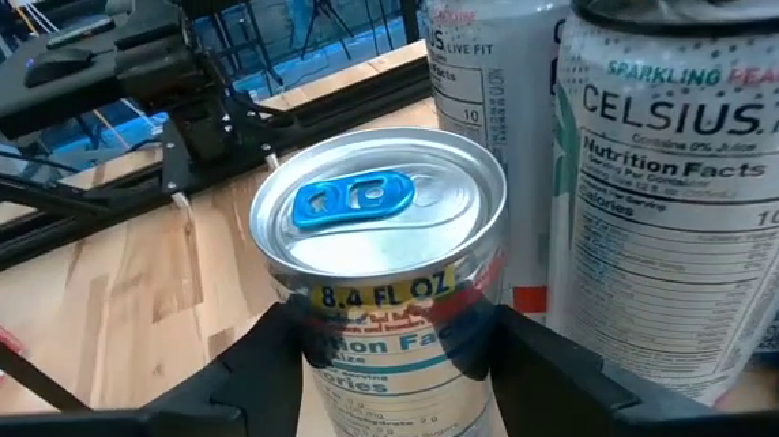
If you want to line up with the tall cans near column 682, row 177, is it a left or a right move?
I'd say right.
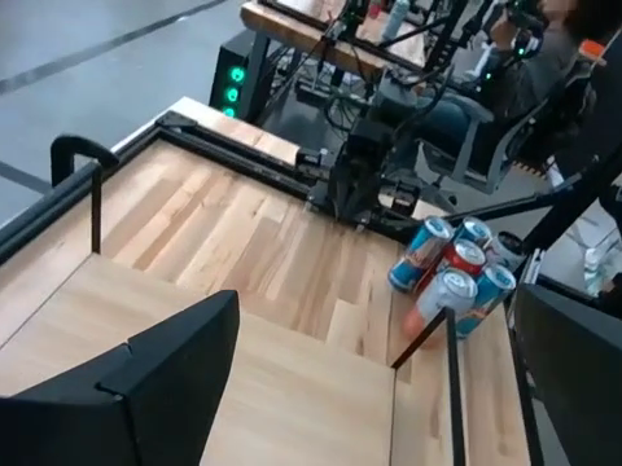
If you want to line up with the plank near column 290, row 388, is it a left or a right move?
I'd say left.
